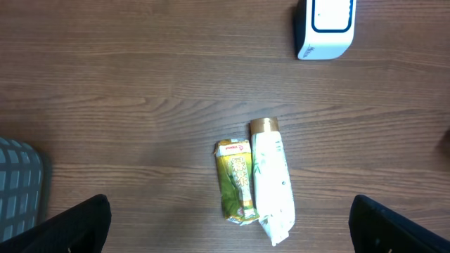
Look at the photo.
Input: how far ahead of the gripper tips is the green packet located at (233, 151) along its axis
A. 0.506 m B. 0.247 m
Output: B
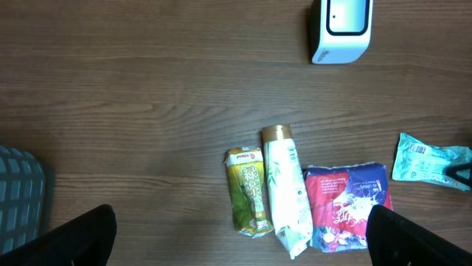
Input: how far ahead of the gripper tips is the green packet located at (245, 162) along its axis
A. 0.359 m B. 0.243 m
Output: B
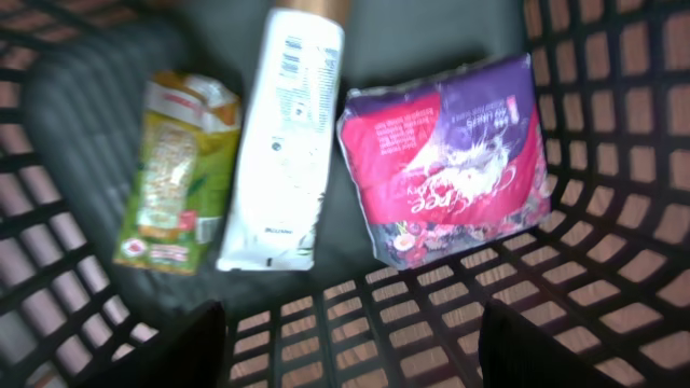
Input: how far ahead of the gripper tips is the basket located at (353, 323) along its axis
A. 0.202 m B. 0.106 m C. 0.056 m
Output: B
